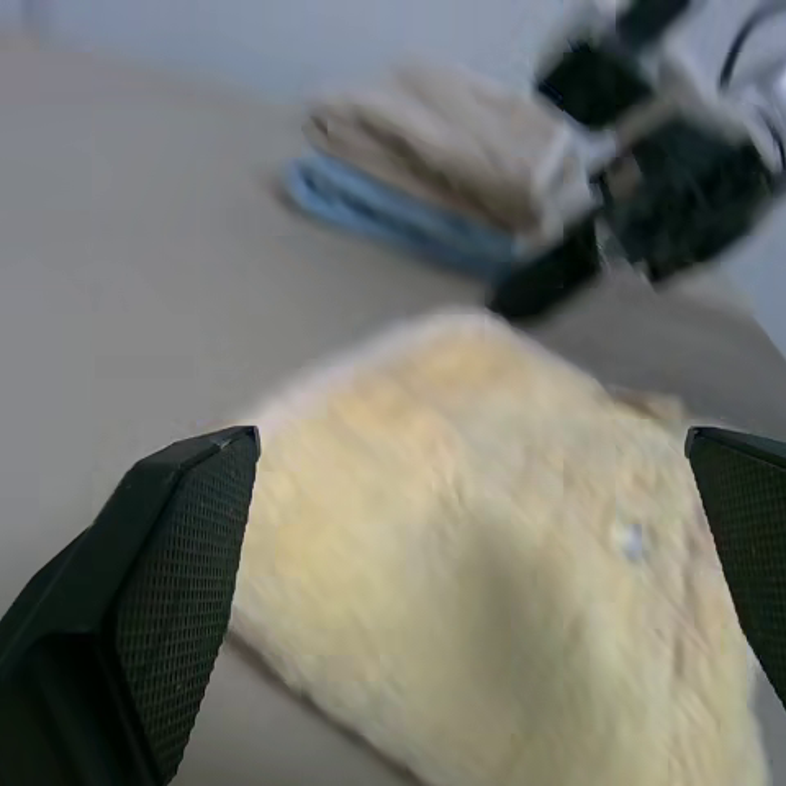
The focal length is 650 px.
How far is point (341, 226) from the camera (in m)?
0.389
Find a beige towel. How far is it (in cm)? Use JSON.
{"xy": [474, 146], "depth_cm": 35.4}
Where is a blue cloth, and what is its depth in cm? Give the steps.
Pixel: (328, 187)
Edge pixels: (389, 243), (410, 195)
Apparent size = √((410 − 389)² + (243 − 195)²) = 52 px
Actual size ≈ 3.1 cm
Distance = focal length × actual size / apparent size = 650 × 3.1 / 52 = 38.8 cm
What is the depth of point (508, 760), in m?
0.126
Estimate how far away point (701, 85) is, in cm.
26.0
